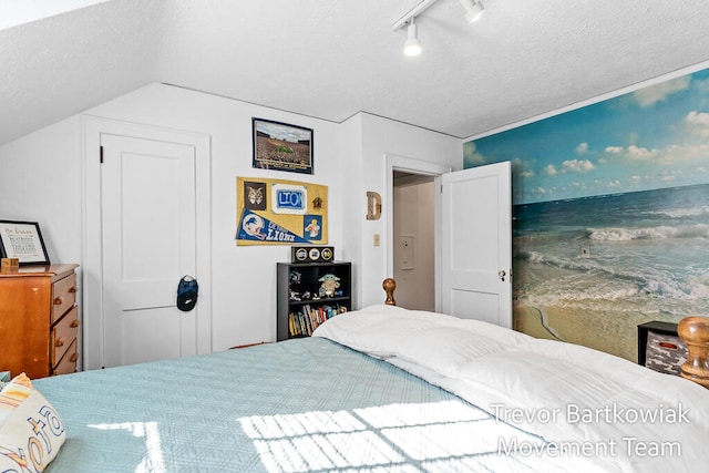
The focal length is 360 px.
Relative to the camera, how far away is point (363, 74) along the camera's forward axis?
102 inches

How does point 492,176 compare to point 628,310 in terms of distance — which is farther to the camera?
point 492,176

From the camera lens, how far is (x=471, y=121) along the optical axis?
357 cm

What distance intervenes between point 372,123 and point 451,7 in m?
1.56

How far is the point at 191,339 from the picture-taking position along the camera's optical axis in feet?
9.14

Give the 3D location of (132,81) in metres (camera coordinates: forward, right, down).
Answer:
(2.42, -1.49, -1.04)

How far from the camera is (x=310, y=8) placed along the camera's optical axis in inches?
72.1

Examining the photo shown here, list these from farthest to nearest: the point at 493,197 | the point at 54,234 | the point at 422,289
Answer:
the point at 422,289 → the point at 493,197 → the point at 54,234

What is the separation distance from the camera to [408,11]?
73.6 inches

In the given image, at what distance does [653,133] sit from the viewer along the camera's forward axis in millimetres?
2711

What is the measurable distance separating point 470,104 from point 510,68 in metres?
0.65

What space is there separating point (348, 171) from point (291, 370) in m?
2.32

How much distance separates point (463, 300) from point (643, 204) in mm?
1730

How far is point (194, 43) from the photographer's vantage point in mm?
2145

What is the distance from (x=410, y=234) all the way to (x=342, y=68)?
296 centimetres

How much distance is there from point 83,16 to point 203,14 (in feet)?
1.80

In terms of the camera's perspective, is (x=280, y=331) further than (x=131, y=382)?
Yes

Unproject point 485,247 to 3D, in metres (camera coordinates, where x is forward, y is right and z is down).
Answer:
(3.56, 1.29, 0.11)

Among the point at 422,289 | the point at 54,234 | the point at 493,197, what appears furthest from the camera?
the point at 422,289

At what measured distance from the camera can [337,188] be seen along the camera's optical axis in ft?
11.7

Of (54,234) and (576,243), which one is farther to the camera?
(576,243)

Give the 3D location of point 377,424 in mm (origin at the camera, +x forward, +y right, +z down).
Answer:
(1044, 66, 544)

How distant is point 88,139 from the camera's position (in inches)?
95.8
